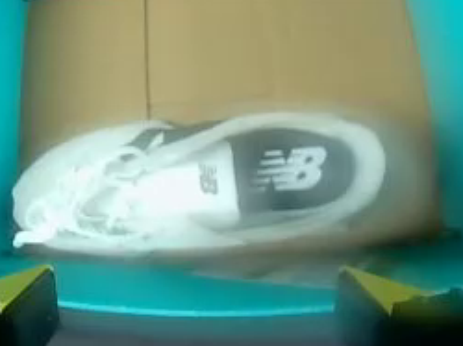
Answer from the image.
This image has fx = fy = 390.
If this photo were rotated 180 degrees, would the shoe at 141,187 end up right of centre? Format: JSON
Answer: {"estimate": "yes"}
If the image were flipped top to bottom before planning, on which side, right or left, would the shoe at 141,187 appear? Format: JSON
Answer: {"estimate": "left"}
